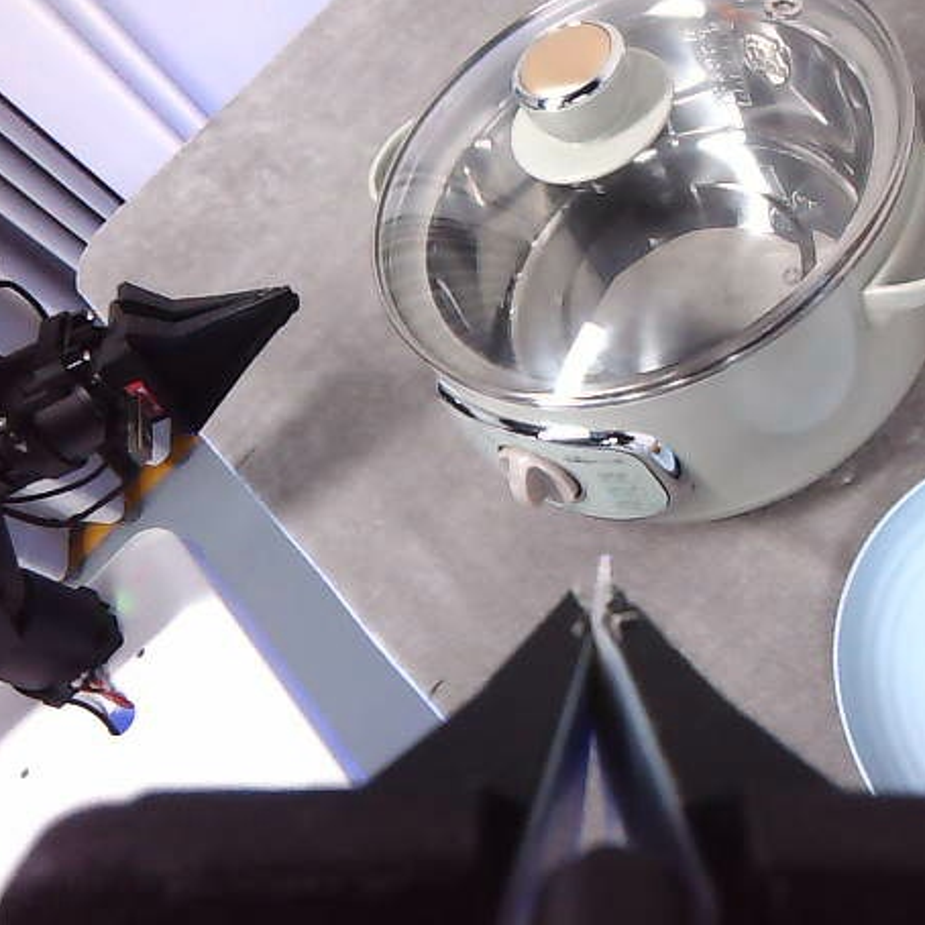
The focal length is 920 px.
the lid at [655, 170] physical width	238 millimeters
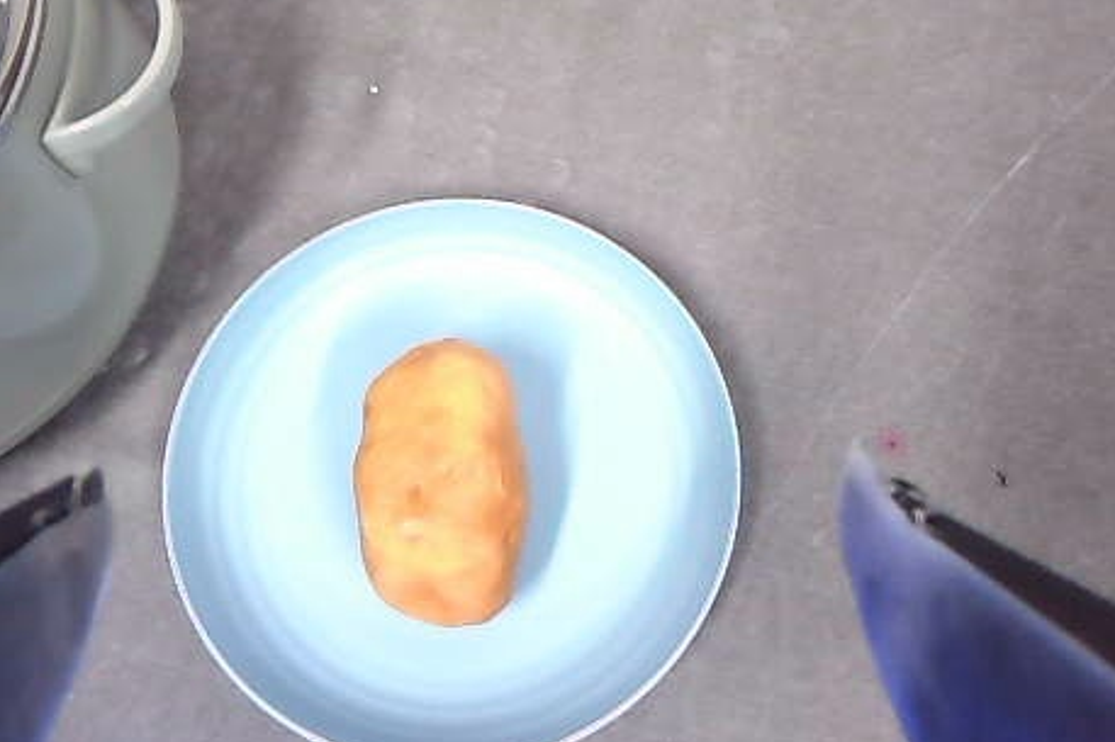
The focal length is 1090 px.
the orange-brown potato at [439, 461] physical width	55 millimeters
